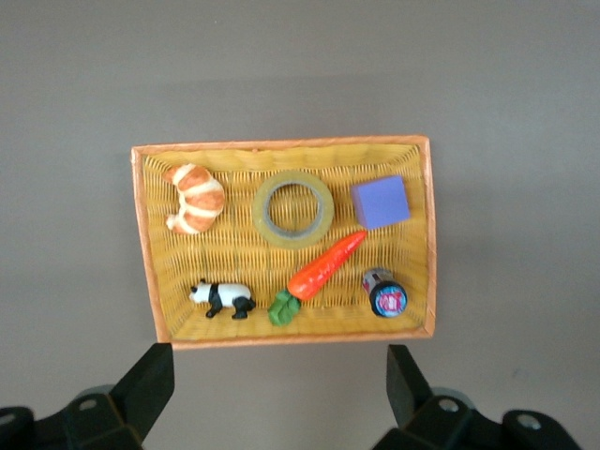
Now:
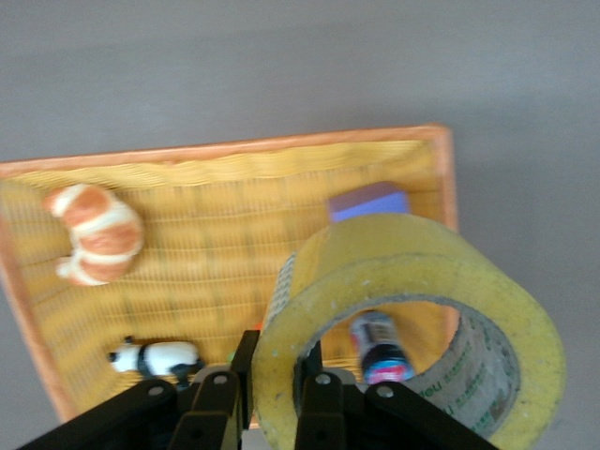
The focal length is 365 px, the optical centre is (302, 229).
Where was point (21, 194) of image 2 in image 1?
[153, 168]
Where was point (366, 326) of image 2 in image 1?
[374, 275]
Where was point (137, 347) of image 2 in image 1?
[209, 284]
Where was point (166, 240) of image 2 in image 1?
[237, 209]
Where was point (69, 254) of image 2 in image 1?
[176, 212]
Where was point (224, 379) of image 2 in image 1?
on the gripper
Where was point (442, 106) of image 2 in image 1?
[426, 129]
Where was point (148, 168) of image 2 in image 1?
[239, 154]
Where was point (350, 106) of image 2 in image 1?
[367, 126]
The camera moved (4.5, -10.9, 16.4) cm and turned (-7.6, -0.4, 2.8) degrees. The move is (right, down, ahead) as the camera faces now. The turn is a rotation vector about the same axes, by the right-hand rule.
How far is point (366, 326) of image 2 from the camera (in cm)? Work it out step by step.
In image 1: (374, 275)
Lens distortion: small
With the camera's turn undone = (374, 275) rotated by (7.6, 0.4, -2.8) degrees = (377, 223)
Shift in y = 223 - 326 = -103 px
Pixels from centre = 223 - 229 = -6 px
Depth = (focal length * move down - pixels from centre * move ahead) / shift = (365 * (-10.9) - (-6) * 16.4) / (-103) = (-3978.5 - (-98.4)) / (-103) = -3880.1 / (-103) = 37.7 cm
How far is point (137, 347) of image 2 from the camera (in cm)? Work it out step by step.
In image 1: (209, 284)
Lens distortion: small
With the camera's turn undone = (209, 284) rotated by (7.6, 0.4, -2.8) degrees = (214, 239)
Shift in y = 239 - 347 = -108 px
Pixels from centre = 239 - 229 = 10 px
Depth = (focal length * move down - pixels from centre * move ahead) / shift = (365 * (-10.9) - 10 * 16.4) / (-108) = (-3978.5 - 164) / (-108) = -4142.5 / (-108) = 38.4 cm
